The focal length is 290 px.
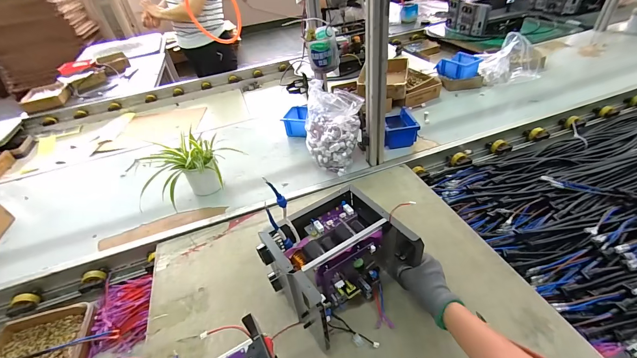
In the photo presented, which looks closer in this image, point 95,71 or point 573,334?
point 573,334

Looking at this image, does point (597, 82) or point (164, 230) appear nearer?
point (164, 230)

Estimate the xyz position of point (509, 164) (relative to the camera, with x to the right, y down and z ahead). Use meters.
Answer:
(0.558, -0.043, 0.856)

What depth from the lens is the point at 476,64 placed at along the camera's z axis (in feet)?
3.663

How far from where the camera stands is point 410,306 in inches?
20.93

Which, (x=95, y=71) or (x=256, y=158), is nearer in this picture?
(x=256, y=158)

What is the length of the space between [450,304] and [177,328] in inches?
19.36

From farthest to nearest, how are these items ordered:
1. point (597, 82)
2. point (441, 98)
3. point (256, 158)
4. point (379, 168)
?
point (597, 82) > point (441, 98) > point (256, 158) > point (379, 168)

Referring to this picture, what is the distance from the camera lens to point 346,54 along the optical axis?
1.406m

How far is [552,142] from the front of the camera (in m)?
0.898

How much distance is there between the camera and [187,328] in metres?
0.557

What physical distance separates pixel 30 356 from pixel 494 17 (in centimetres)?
217.2

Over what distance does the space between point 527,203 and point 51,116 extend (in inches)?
79.29

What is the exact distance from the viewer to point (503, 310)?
516 mm

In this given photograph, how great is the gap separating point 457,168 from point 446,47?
1.092 m

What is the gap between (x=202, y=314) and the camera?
0.578 m

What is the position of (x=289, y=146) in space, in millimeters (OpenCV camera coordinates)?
(-100, -109, 994)

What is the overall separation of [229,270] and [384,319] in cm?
34.0

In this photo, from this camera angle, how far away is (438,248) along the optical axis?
618 mm

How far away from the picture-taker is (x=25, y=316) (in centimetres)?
66.1

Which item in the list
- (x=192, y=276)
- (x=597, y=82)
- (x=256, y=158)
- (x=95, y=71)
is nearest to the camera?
(x=192, y=276)

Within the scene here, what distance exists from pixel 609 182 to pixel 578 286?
1.285 ft

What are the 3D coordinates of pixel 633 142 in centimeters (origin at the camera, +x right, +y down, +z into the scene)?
(93.7, -10.8, 86.9)
